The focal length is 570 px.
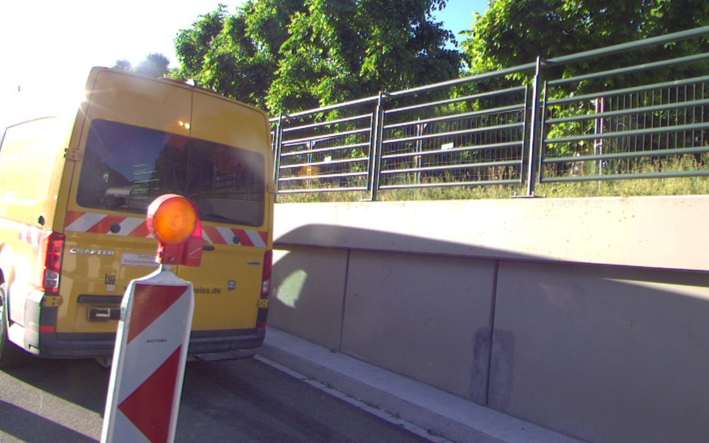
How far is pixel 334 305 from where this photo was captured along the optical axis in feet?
21.3

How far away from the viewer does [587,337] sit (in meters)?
4.23

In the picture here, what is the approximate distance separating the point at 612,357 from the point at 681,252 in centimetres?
90

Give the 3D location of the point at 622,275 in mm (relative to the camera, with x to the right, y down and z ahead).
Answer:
(2003, 385, 4084)

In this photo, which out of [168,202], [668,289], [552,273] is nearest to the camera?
[168,202]

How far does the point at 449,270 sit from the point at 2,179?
4466 millimetres

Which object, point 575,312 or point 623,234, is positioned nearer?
point 623,234

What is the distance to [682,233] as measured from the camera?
3.70 meters

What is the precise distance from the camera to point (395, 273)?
5849 millimetres

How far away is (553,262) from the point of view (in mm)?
4406

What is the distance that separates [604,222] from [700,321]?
0.91m

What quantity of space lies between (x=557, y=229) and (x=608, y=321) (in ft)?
2.54

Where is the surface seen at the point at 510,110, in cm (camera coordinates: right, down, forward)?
(139, -94, 496)

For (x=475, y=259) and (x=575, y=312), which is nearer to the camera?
(x=575, y=312)

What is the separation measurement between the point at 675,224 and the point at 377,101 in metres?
3.71

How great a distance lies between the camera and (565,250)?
4.34 metres

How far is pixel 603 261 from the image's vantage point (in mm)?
4108

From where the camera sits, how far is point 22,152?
5.20m

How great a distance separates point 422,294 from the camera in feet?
18.2

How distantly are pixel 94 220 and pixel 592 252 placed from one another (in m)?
3.72

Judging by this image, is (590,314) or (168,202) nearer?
(168,202)

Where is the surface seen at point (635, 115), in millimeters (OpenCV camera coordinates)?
(2161, -785, 4231)

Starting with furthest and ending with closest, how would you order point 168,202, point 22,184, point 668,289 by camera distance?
point 22,184
point 668,289
point 168,202
